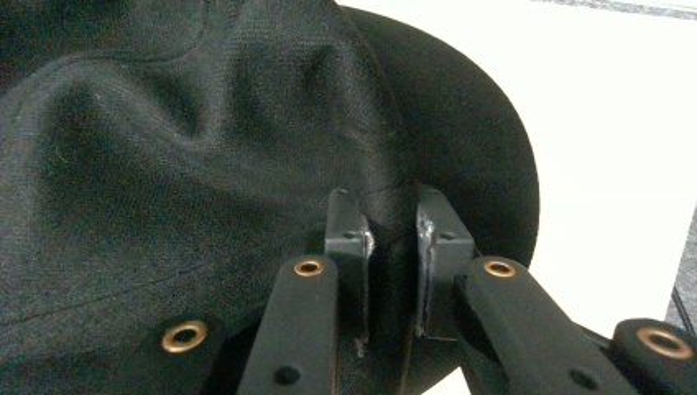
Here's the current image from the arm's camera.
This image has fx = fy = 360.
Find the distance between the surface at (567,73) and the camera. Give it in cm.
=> 32.6 centimetres
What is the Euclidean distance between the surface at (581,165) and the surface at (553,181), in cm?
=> 2.6 centimetres
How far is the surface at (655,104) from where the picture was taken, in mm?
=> 297 millimetres
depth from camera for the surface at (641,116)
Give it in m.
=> 0.298 metres
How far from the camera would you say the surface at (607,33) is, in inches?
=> 12.9 inches
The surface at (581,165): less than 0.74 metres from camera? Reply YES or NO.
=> YES
